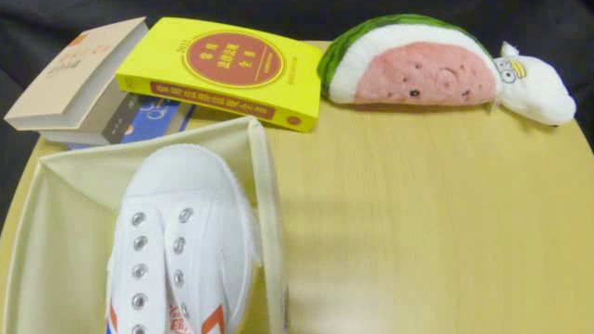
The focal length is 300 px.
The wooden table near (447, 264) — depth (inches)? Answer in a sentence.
From the viewpoint of this photo, the wooden table near (447, 264) is 11.6in away.
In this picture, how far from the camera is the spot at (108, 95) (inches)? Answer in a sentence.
Judging by eye, the spot at (108, 95) is 13.1in from the camera.
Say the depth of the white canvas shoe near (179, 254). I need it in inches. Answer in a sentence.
The white canvas shoe near (179, 254) sits 5.0in from the camera.
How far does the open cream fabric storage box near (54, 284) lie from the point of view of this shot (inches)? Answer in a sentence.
Judging by eye, the open cream fabric storage box near (54, 284) is 6.4in from the camera.
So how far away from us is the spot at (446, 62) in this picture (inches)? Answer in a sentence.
Seen from the camera, the spot at (446, 62) lies at a depth of 13.7in.
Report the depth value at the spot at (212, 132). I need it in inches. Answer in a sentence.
Seen from the camera, the spot at (212, 132) lies at a depth of 7.0in.
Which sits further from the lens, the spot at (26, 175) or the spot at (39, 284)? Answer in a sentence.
Depth comparison of the spot at (39, 284) and the spot at (26, 175): the farther is the spot at (26, 175).
